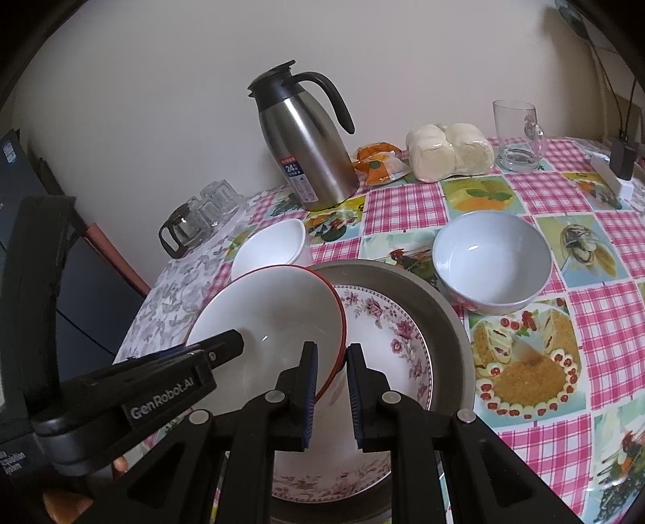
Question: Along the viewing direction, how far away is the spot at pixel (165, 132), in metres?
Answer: about 0.546 m

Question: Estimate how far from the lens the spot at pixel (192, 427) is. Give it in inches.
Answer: about 2.4 in

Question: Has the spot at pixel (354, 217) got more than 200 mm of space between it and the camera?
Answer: yes

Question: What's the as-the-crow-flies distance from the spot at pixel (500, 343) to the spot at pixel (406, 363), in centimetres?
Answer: about 9.5 cm

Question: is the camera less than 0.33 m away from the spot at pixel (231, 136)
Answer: no

